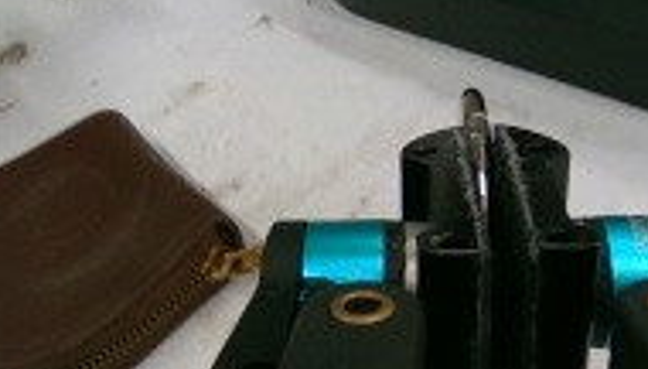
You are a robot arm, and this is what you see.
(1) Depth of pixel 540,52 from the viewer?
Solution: around 25.5cm
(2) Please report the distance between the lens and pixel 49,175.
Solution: around 27.6cm
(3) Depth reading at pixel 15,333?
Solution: around 22.3cm
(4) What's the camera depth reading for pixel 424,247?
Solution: around 8.5cm
